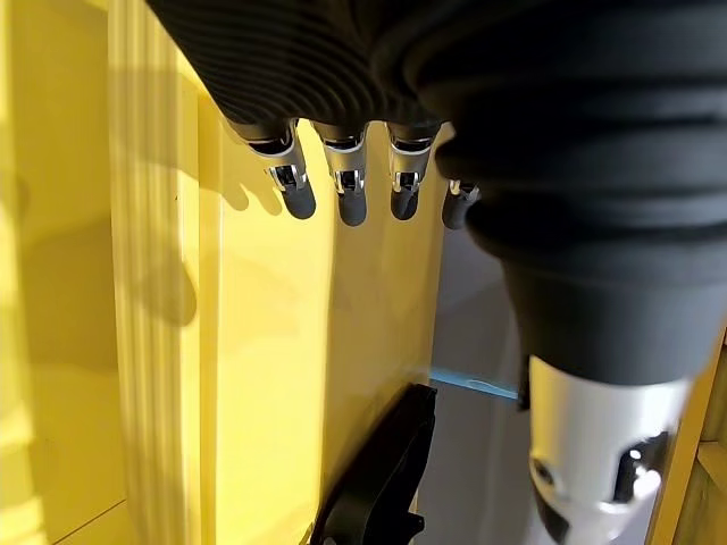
**From the camera's point of view, is the point at 76,319 or the point at 214,251 farther away?
a) the point at 214,251 b) the point at 76,319**
b) the point at 76,319

**What's the distance from my viewpoint to the point at 411,159?
a) 27 cm b) 15 cm**
b) 15 cm

**What is the distance between the point at 41,144 and the point at 27,95, measured point to point? A rough figure will do.**
4 cm

